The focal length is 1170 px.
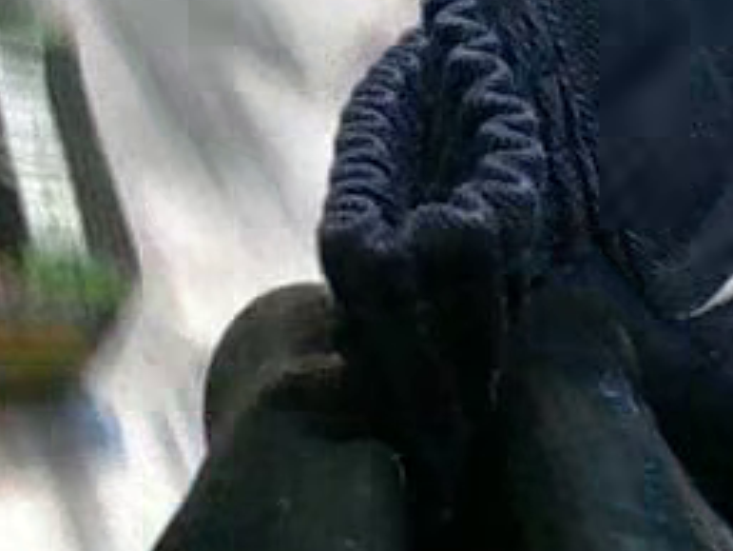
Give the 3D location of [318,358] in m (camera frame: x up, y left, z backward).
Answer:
(-0.005, 0.003, -0.073)

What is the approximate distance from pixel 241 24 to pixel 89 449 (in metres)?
0.435

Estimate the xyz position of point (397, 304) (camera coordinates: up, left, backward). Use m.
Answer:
(-0.002, -0.002, -0.067)

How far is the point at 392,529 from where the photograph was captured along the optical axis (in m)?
0.063

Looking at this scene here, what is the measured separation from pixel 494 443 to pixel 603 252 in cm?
4.2

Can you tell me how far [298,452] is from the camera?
6.5 centimetres

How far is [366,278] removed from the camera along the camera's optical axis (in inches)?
2.61

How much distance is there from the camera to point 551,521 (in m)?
0.063

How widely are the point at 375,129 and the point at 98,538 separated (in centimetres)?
70.2

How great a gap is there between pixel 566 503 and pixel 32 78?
28.64 inches

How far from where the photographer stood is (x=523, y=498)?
0.215 feet

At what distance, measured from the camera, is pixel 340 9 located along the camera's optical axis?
3.575 ft

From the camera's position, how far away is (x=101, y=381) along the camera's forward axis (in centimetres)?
79.9

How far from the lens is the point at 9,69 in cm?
73.7

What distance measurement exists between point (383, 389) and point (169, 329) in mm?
786

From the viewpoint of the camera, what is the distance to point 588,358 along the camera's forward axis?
74 millimetres

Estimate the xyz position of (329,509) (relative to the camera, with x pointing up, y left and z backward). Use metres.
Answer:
(-0.013, 0.002, -0.062)
